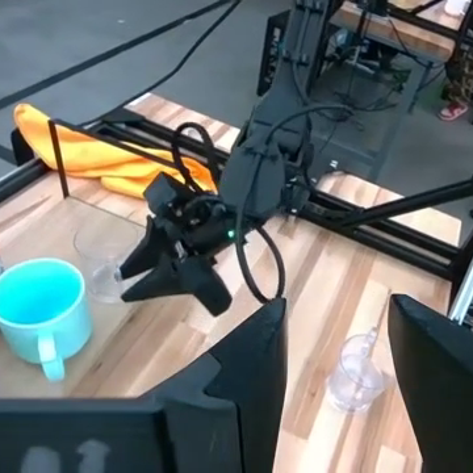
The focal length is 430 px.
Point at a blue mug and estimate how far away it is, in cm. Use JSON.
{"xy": [37, 293], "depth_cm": 46.1}
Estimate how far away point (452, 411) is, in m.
0.071
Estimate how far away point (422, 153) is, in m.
2.486
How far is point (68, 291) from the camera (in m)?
0.468
